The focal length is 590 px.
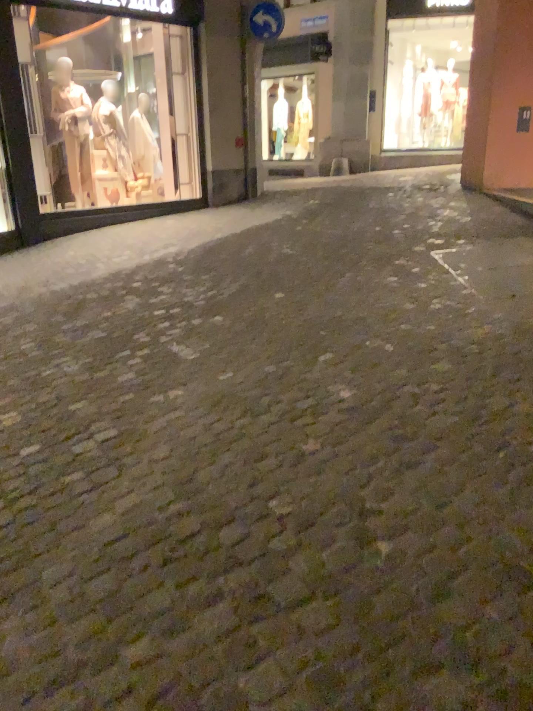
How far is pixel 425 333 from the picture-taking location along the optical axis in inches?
134

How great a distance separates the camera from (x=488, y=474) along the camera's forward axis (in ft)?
6.72

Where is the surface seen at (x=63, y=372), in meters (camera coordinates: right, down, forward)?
(-1.20, 0.15, 3.48)

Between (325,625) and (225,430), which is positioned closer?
(325,625)

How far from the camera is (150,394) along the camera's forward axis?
9.96 ft

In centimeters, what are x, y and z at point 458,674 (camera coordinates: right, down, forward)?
(45, 76, 136)

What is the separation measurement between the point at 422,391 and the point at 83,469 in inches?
60.1

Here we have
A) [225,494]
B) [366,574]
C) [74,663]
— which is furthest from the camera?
[225,494]

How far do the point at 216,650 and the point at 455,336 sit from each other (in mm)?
2330

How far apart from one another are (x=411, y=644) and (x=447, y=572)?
271mm

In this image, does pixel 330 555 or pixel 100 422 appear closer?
pixel 330 555

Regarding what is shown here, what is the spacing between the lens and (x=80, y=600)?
1.72 metres

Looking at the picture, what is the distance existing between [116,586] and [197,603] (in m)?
0.27

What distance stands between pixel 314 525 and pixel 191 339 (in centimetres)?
203

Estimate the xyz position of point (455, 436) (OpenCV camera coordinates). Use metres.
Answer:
(0.75, 0.35, 2.31)

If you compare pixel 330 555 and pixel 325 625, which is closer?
pixel 325 625

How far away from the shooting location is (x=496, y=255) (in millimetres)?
4867

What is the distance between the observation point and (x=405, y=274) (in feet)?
14.9

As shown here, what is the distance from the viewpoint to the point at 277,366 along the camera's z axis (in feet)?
10.3

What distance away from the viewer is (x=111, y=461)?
8.03ft

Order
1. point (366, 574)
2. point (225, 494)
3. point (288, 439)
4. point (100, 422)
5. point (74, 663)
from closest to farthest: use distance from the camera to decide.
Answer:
1. point (74, 663)
2. point (366, 574)
3. point (225, 494)
4. point (288, 439)
5. point (100, 422)

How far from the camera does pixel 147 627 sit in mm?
1589

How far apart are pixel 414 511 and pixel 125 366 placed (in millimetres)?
2051
